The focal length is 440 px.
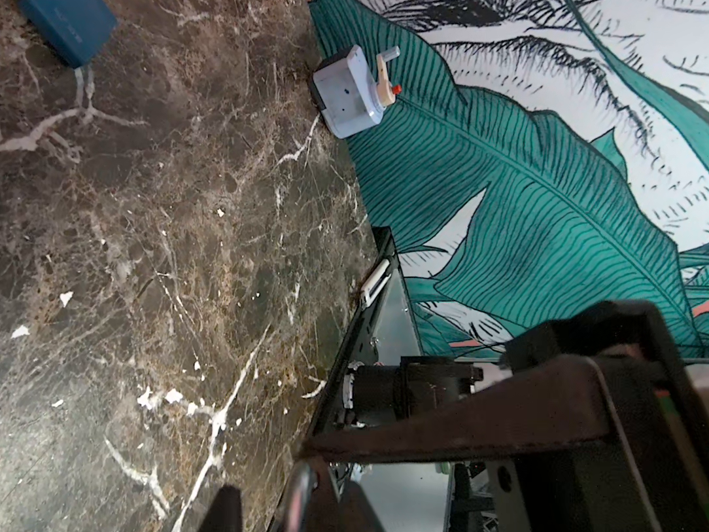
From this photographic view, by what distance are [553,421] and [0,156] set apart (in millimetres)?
246

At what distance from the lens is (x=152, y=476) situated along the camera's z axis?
0.260 metres

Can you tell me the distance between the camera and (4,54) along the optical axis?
19.4 cm

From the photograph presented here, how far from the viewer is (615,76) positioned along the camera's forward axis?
586 mm

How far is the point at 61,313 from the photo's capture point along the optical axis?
8.35 inches

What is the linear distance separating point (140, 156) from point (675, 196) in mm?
664

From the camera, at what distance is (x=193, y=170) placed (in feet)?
1.046

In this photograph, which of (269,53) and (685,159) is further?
(685,159)

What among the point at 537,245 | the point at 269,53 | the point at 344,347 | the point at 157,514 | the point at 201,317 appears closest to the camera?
the point at 157,514

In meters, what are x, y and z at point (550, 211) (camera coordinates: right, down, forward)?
(0.276, -0.075, 0.693)

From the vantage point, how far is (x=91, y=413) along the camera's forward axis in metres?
0.224

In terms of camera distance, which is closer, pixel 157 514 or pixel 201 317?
pixel 157 514

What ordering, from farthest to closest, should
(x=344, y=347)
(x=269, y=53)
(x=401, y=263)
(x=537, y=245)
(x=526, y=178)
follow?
1. (x=401, y=263)
2. (x=537, y=245)
3. (x=526, y=178)
4. (x=344, y=347)
5. (x=269, y=53)

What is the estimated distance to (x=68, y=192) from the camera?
221mm

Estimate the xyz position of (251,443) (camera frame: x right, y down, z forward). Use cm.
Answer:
(-8.7, 13.7, 35.9)

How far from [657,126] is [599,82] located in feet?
0.284

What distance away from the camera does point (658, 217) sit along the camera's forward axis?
2.178 ft

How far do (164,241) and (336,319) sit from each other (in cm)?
28.4

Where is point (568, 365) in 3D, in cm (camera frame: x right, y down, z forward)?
(5.4, 2.4, 12.6)

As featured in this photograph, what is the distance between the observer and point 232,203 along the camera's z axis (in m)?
0.362

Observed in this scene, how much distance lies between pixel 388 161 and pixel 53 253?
560mm

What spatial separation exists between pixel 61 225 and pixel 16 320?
2.06 inches

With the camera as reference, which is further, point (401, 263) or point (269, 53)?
point (401, 263)
